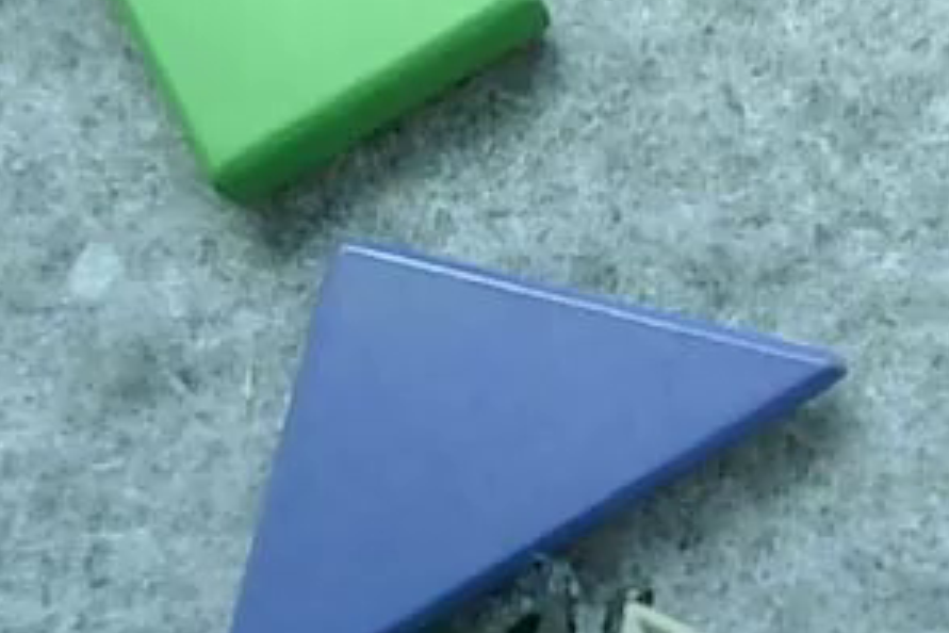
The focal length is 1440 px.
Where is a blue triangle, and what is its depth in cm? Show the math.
Position in the image: (484, 439)
Endpoints: (345, 245), (530, 558)
Size in the image = √((530 − 345)² + (558 − 245)²) = 364 px
Actual size ≈ 3.3 cm
Distance from the camera = focal length × actual size / size in the image = 1440 × 3.3 / 364 = 13.1 cm
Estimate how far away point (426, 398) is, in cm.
12.8
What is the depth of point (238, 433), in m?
0.14
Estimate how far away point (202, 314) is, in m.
0.14
